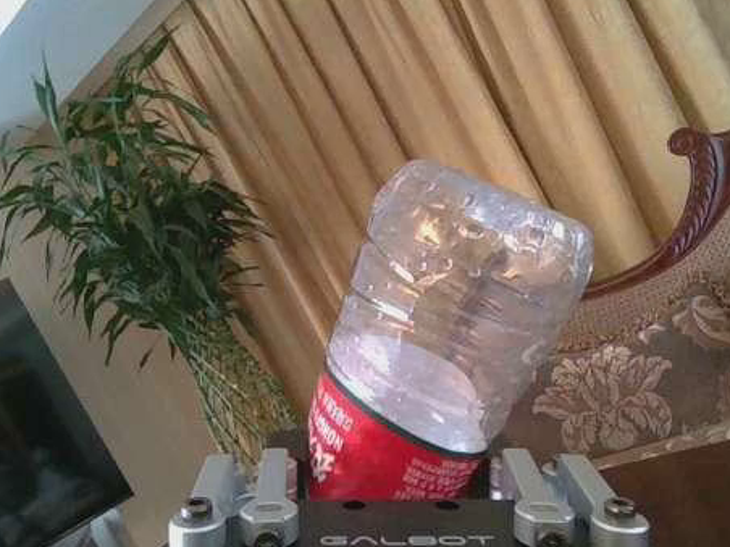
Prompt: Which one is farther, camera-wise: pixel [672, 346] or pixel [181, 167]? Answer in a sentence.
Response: Between pixel [672, 346] and pixel [181, 167], the greater distance from the camera belongs to pixel [181, 167].

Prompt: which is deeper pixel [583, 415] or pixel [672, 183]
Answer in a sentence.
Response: Of pixel [583, 415] and pixel [672, 183], the more distant from the viewpoint is pixel [672, 183].

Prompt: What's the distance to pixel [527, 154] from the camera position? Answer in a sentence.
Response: The depth of pixel [527, 154] is 2.2 metres.

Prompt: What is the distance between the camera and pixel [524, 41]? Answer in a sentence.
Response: In camera coordinates, pixel [524, 41] has a depth of 2.1 metres.

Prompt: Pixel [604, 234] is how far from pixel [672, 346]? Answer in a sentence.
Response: Between pixel [672, 346] and pixel [604, 234], the distance is 0.8 metres.

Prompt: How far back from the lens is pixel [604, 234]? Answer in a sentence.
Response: From the viewpoint of this photo, pixel [604, 234] is 2.1 metres away.

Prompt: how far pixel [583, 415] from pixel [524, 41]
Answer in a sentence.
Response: Pixel [583, 415] and pixel [524, 41] sit about 1.3 metres from each other.

